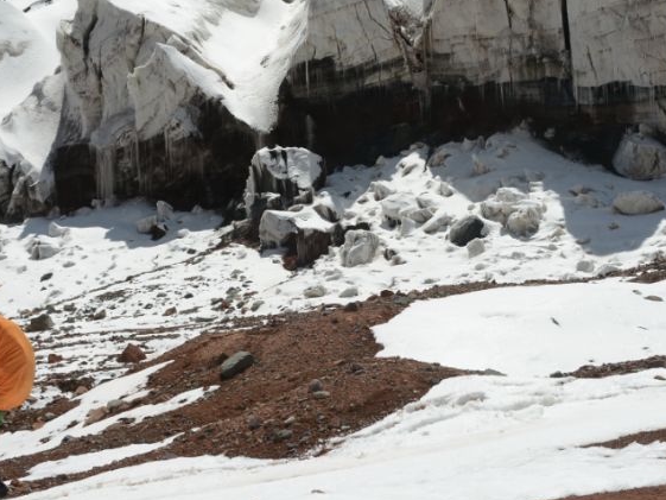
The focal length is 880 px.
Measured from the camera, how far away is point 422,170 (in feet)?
81.2

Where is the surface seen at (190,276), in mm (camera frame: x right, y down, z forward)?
(-3678, 661, 23006)

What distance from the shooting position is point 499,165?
76.7 ft

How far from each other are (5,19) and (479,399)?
35438 millimetres

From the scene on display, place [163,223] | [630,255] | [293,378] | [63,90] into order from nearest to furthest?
1. [293,378]
2. [630,255]
3. [163,223]
4. [63,90]

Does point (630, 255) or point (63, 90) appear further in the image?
point (63, 90)

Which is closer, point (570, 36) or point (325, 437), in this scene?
point (325, 437)

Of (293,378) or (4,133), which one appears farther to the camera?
(4,133)

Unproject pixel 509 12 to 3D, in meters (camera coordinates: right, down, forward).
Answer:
(5.05, -6.77, 24.52)

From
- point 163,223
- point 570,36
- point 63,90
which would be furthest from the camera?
point 63,90

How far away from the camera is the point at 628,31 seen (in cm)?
2204

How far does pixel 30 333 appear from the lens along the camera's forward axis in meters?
19.8

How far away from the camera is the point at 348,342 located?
12.1 m

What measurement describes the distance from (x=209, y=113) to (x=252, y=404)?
60.9ft

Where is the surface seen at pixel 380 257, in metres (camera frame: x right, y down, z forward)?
(1.14, 0.16, 21.04)

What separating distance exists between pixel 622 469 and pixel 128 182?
25595 mm

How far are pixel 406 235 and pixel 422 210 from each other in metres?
0.97

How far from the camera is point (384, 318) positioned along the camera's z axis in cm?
1309

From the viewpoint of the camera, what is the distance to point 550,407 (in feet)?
29.1

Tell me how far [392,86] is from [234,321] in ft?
36.8

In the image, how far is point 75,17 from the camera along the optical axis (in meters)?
31.6

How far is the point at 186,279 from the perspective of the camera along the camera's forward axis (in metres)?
22.7

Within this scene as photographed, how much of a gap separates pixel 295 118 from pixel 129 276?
7223mm
